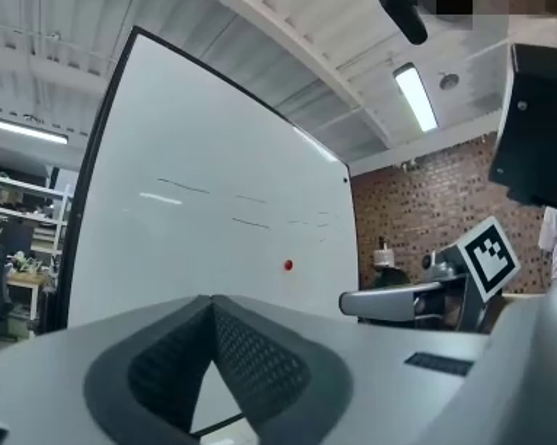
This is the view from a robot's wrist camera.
shallower of pixel (278, 211) and pixel (64, 41) = pixel (278, 211)
estimated depth of pixel (51, 119) = 205.0 cm
estimated 3D distance, pixel (51, 119) to pixel (335, 261) = 435.2 cm
depth of pixel (242, 106) = 64.1 cm
distance camera to pixel (51, 329) = 20.8 cm
